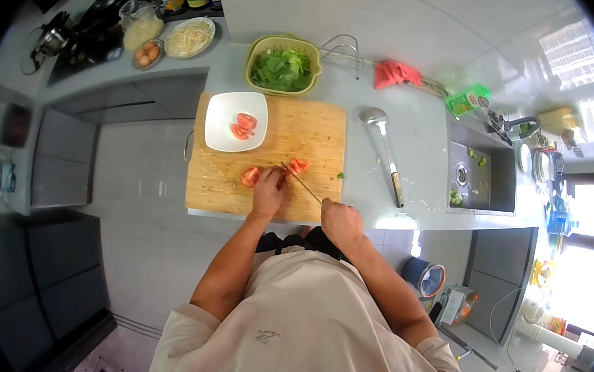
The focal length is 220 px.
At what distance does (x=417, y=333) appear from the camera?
0.320 m

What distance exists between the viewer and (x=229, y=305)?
34.3cm

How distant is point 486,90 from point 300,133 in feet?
2.361

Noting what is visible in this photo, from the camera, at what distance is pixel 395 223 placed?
0.670 meters

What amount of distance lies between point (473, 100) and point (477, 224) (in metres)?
0.519

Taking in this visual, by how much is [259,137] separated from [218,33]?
1.555 ft

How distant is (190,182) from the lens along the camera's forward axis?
59.1cm

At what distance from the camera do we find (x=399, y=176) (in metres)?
0.668

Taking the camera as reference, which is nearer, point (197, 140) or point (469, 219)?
point (197, 140)

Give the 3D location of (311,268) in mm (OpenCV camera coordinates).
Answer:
(27, 150, 384)

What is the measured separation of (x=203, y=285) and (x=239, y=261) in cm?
8.9

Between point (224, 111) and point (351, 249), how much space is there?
0.473 metres

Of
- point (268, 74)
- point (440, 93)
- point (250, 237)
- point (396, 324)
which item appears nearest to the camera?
point (396, 324)

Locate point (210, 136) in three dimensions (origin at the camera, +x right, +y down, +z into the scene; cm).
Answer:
(-22.9, -13.2, 54.4)

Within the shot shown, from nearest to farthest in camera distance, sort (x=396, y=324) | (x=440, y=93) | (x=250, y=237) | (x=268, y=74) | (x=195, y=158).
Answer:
(x=396, y=324)
(x=250, y=237)
(x=268, y=74)
(x=195, y=158)
(x=440, y=93)

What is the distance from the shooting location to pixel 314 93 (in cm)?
63.3

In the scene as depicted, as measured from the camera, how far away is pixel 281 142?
0.619 metres

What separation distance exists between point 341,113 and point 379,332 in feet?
1.938

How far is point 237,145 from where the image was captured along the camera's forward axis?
1.866 ft

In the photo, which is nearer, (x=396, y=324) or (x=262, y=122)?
(x=396, y=324)

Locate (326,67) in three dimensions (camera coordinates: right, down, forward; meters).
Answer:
(0.092, -0.384, 0.636)

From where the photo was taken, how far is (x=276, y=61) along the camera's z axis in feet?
1.729

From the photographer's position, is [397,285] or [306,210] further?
[306,210]
